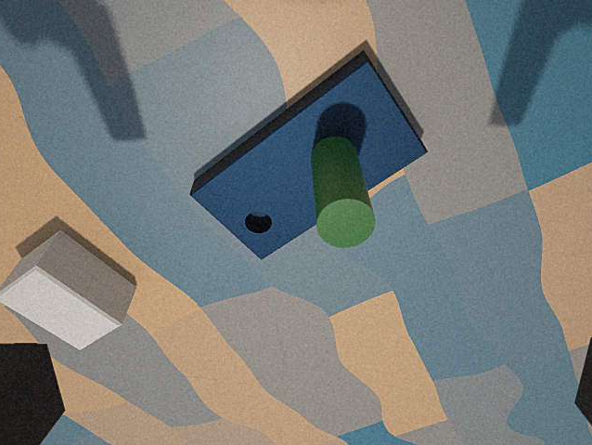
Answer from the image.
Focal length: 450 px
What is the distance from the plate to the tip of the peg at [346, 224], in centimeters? 4
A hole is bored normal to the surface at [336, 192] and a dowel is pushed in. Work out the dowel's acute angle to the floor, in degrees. 0
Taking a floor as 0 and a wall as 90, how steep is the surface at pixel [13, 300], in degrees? 0
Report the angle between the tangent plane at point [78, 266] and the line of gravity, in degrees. 0
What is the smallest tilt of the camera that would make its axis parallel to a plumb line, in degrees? 34
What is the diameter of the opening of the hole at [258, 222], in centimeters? 1
